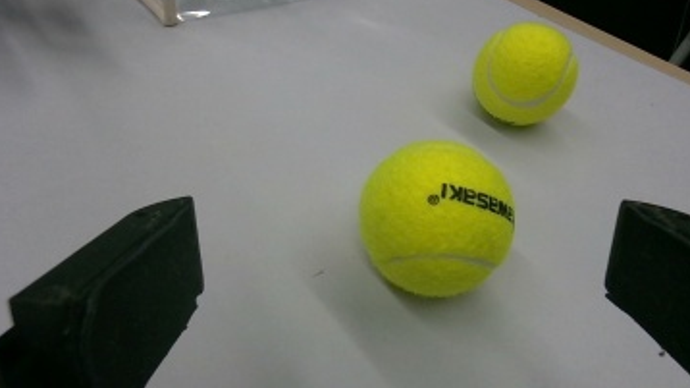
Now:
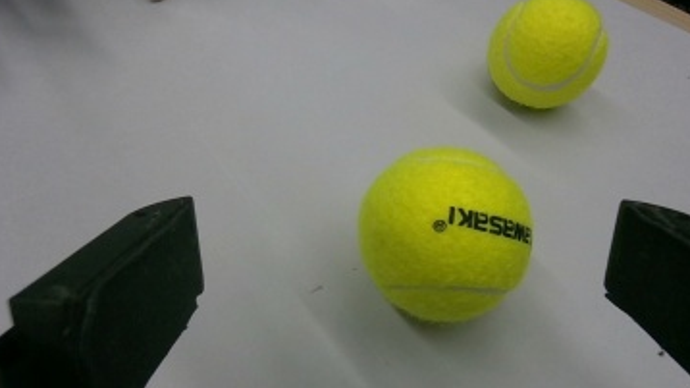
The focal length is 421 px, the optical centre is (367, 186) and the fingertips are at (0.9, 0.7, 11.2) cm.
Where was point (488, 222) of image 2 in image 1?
[476, 198]
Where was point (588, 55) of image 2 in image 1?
[561, 75]
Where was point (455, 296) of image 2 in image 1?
[447, 264]
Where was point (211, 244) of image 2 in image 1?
[213, 239]
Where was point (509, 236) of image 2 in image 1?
[494, 211]
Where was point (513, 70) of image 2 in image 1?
[496, 88]
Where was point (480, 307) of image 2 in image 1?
[470, 278]
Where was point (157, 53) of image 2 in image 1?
[169, 69]
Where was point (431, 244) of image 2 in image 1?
[426, 215]
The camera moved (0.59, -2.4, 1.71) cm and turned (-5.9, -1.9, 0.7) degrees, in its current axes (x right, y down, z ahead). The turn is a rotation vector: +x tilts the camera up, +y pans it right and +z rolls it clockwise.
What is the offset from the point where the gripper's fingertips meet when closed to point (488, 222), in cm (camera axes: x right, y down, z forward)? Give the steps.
In image 1: (476, 198)
Lens distortion: small
With the camera's turn undone = (476, 198) rotated by (5.9, 1.9, -0.7) degrees = (491, 153)
Shift in y = 153 - 222 = -69 px
Pixels from centre = 153 - 186 = -33 px
Depth = (focal length × move down - pixels from centre × move ahead) / shift = (421 × (-2.4) - (-33) × 1.71) / (-69) = (-1010.4 - (-56.43)) / (-69) = -953.97 / (-69) = 13.8 cm
Right of the camera = (x - centre x) × depth / focal length = (488 - 367) × 13.8 / 421 = 4.0 cm
Down from the camera = (y - centre y) × depth / focal length = (222 - 186) × 13.8 / 421 = 1.2 cm
From the fingertips = (right, down, depth) - fingertips = (4.0, 1.2, 13.8) - (0.9, 0.7, 11.2) = (3.1, 0.5, 2.6) cm
Would closing now pinch that exact spot? no
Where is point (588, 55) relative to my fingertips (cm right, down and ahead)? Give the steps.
In image 1: (561, 75)
Lens distortion: small
With the camera's turn undone = (561, 75) rotated by (5.9, 1.9, -0.7) degrees = (583, 22)
Shift in y = 22 - 55 = -33 px
Pixels from centre = 22 - 186 = -164 px
Depth = (focal length × move down - pixels from centre × move ahead) / shift = (421 × (-2.4) - (-164) × 1.71) / (-33) = (-1010.4 - (-280.44)) / (-33) = -729.96 / (-33) = 22.1 cm
Right of the camera ≈ 11.7 cm
Down from the camera ≈ -7.0 cm
From the fingertips = (right, down, depth) - fingertips = (11.7, -7.0, 22.1) - (0.9, 0.7, 11.2) = (10.8, -7.7, 10.9) cm
Would closing now pinch that exact spot? no
